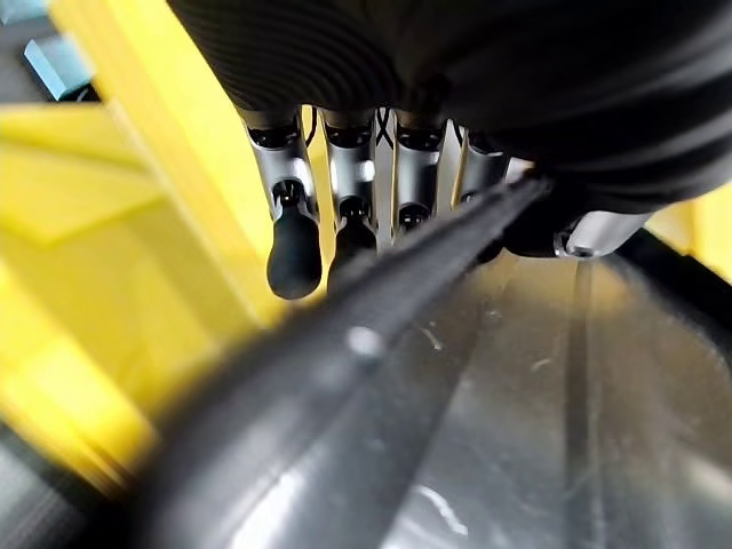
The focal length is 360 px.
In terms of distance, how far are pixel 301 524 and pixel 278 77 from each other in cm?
14.4

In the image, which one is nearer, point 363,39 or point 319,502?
point 363,39

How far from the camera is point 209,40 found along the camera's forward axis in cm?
7.1

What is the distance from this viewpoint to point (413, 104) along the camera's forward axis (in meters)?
0.08

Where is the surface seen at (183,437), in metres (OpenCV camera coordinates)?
(-0.079, 0.059, 0.149)

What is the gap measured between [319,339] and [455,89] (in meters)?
0.09

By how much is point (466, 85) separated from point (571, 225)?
0.209 ft

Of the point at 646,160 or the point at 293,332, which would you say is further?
the point at 293,332

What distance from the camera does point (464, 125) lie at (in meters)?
0.07

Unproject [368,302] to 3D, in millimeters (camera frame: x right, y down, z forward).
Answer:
(-2, 2, 110)

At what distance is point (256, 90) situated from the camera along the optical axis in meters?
0.09

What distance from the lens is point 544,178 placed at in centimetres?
9.9

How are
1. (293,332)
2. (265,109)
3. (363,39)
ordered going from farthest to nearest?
(293,332), (265,109), (363,39)

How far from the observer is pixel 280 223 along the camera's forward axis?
0.13 m

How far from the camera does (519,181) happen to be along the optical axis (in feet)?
0.36

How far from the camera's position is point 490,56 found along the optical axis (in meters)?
0.05

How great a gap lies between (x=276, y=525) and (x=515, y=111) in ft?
0.49

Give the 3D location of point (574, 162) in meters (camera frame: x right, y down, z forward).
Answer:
(0.039, -0.026, 0.071)

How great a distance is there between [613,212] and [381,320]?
68 mm

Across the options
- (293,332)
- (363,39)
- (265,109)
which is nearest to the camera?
(363,39)

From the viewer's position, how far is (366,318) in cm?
11.1

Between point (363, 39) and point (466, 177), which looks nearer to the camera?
point (363, 39)

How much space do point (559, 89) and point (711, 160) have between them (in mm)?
33
